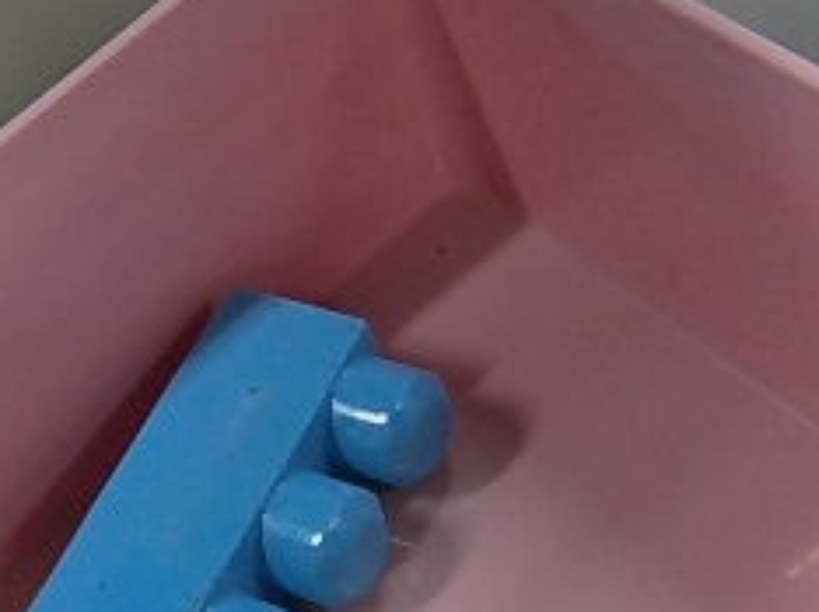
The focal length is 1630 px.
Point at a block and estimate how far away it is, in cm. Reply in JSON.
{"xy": [236, 519], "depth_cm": 34.8}
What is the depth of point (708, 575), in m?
0.341
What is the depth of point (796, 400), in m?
0.352
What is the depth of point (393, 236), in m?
0.409
